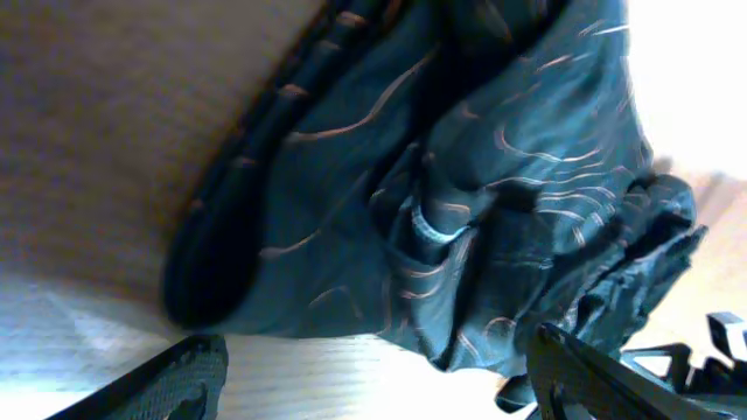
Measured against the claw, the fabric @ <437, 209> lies right.
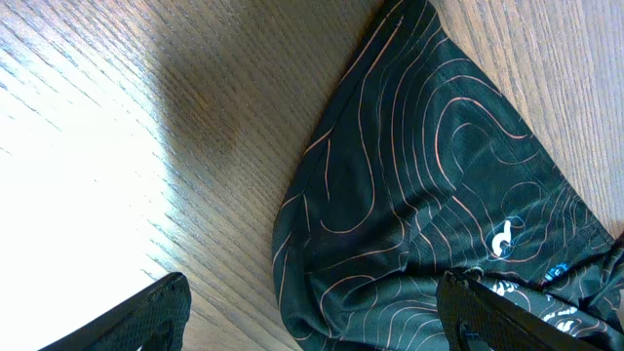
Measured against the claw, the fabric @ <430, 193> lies right.
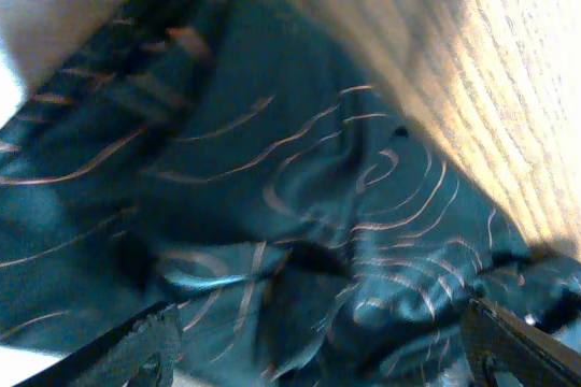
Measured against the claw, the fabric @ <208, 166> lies left.
